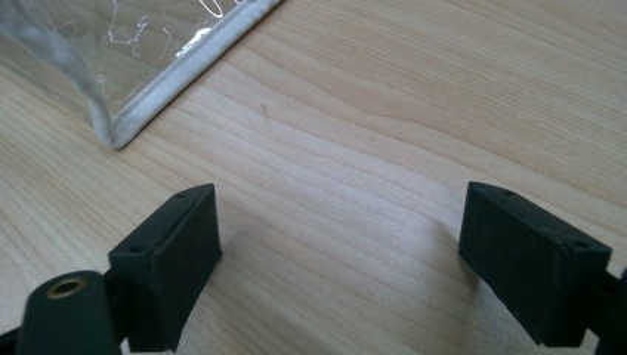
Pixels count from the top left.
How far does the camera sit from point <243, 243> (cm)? 10.4 cm
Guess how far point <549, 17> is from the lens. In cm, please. 16.2 cm
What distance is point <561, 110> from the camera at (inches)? 5.2 in
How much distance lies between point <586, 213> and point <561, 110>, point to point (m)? 0.047 m
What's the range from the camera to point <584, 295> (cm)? 6.0 cm
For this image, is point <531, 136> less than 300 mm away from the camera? yes
